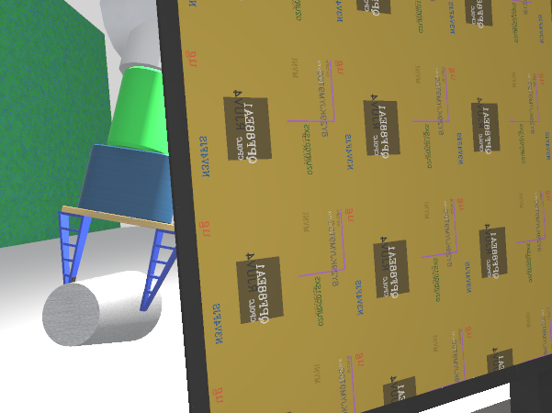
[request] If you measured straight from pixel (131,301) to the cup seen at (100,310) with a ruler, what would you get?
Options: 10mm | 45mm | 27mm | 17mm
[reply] 45mm
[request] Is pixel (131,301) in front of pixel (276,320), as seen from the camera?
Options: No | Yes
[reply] No
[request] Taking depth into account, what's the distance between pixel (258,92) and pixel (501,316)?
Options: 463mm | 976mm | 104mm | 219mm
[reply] 219mm
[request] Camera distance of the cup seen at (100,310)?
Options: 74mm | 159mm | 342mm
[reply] 342mm
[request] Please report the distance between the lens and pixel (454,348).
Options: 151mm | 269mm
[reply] 269mm
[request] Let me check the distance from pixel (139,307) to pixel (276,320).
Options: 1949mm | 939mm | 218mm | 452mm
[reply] 218mm
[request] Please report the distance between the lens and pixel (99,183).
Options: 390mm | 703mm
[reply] 390mm
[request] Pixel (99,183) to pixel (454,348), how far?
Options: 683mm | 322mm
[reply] 322mm
